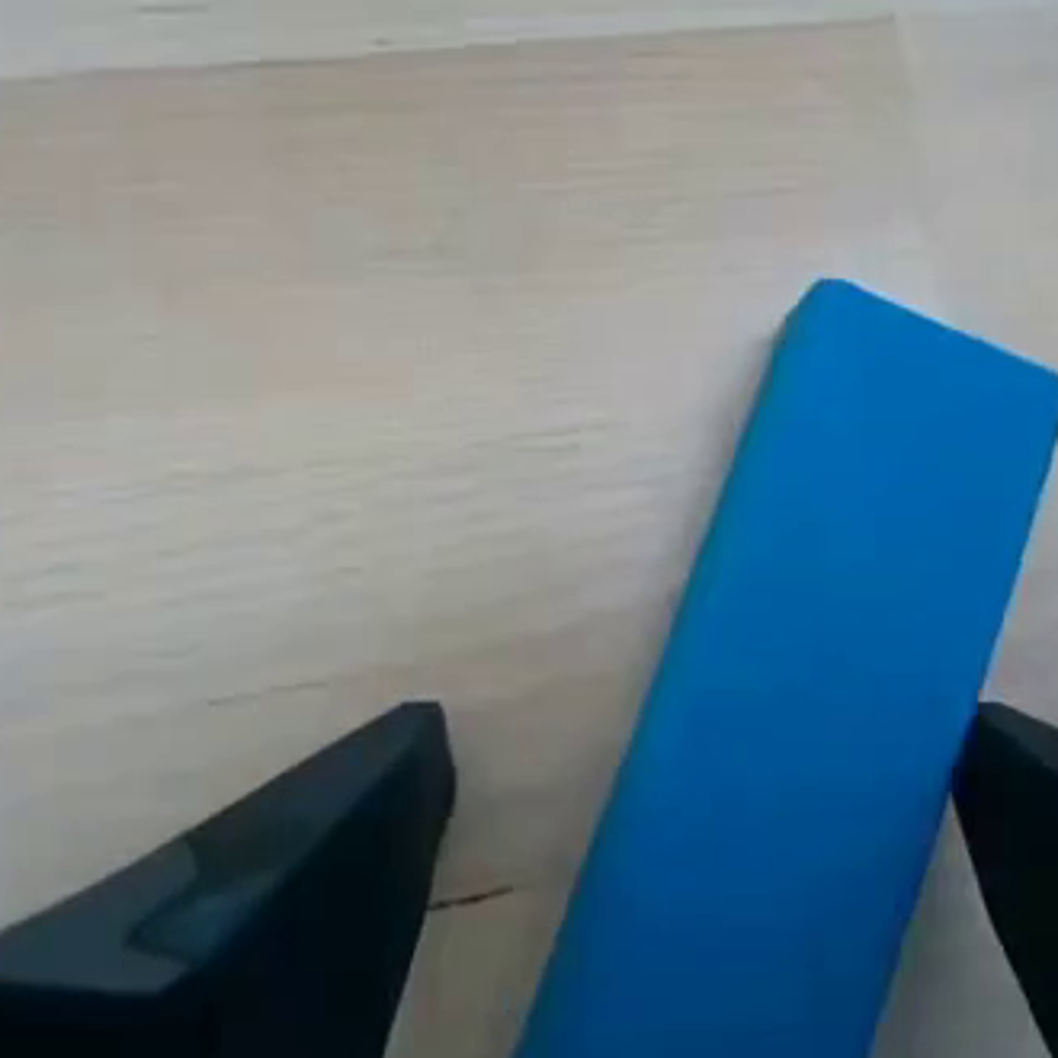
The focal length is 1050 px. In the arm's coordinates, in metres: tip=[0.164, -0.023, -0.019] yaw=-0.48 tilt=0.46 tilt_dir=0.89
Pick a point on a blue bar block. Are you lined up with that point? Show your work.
Blue bar block: at (828, 687)
Where the gripper would land: (723, 753)
Gap right in the picture: about 0.009 m
Gap up in the picture: about 0.007 m
Picture right, in the arm's axes = (cos(yaw), sin(yaw)) = (cos(-0.48), sin(-0.48)) = (0.887, -0.462)
Picture up, in the arm's axes = (-sin(yaw), cos(yaw)) = (0.462, 0.887)
Move = gap right * picture right + gap up * picture up = 0.009 * (0.887, -0.462) + 0.007 * (0.462, 0.887) = (0.011, 0.002) m
Goal = tip + move = (0.164, -0.023) + (0.011, 0.002) = (0.175, -0.021) m
Length of the move = sqrt(0.011^2 + 0.002^2) = 0.011 m
Lined up (within 0.02 m)? 0.011 < 0.02, so yes
